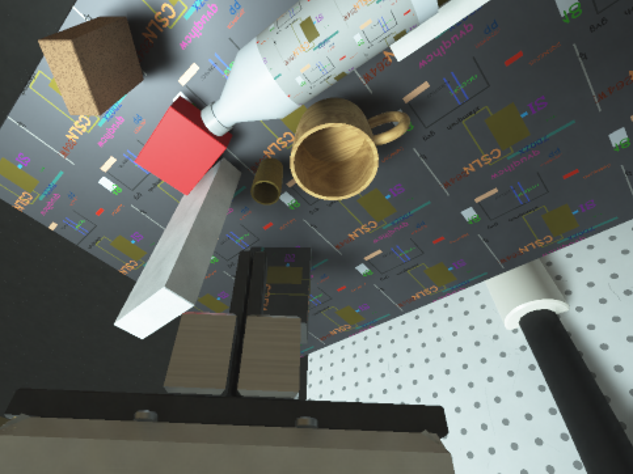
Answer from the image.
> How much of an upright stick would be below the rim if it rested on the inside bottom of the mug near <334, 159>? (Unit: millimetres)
64
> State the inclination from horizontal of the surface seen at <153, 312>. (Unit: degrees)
0
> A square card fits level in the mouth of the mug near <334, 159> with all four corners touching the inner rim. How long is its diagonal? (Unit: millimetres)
74
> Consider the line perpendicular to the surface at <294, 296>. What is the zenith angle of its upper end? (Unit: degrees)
90
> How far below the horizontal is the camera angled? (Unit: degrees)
48
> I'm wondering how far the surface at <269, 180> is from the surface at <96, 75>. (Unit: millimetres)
173
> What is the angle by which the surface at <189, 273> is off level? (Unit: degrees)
90
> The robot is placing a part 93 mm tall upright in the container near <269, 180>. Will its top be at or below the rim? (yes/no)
no
